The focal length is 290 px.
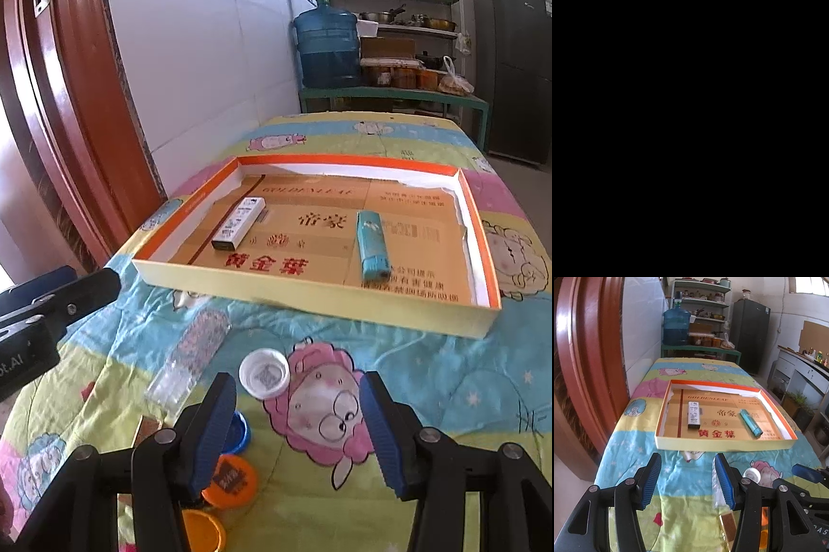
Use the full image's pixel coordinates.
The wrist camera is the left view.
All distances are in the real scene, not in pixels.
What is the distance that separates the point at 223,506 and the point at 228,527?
1.9 centimetres

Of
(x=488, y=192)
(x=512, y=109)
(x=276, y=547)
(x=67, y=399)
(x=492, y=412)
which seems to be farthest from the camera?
(x=512, y=109)

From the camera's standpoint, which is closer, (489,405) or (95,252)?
(489,405)

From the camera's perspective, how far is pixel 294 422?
0.502ft

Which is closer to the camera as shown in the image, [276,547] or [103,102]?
[276,547]

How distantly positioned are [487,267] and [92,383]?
0.323 m

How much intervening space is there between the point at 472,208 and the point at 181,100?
46.2 centimetres

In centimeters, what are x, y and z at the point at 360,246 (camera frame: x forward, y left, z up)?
(23.7, -7.0, 2.5)

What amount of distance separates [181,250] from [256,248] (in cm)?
8.5

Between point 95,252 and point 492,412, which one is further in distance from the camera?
point 95,252

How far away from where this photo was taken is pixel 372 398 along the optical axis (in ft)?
0.312

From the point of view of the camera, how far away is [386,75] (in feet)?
3.156

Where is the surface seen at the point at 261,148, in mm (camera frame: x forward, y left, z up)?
(511, 30, 237)

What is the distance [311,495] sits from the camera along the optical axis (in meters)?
0.119

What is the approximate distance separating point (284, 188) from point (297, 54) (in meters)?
1.067

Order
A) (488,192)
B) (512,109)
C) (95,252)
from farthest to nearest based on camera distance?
(512,109), (95,252), (488,192)

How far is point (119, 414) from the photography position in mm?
172

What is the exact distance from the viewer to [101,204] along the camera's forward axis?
350 mm

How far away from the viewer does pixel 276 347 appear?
0.193 meters

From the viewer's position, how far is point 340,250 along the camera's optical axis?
0.823ft

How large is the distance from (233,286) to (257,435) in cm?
10.9

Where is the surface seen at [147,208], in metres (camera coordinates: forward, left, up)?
(0.397, 0.190, 0.102)

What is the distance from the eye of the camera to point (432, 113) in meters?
1.527
